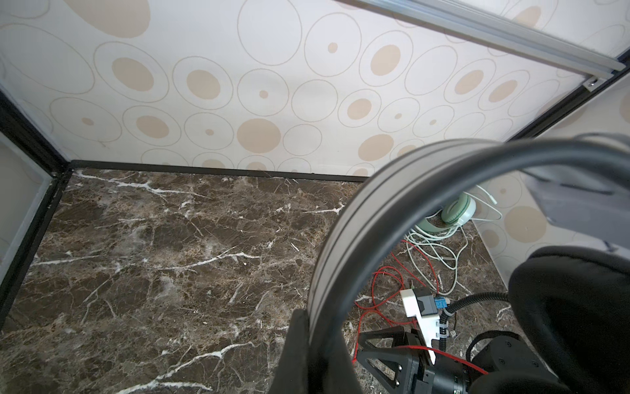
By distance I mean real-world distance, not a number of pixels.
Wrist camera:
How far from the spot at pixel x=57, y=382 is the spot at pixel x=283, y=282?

36.3 cm

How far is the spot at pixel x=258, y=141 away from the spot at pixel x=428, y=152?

52.4 cm

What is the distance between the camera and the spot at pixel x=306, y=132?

55.9 cm

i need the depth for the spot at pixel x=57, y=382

32.8 cm

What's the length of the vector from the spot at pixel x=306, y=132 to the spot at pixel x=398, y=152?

30.1 cm

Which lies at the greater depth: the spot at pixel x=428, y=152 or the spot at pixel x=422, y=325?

the spot at pixel x=422, y=325

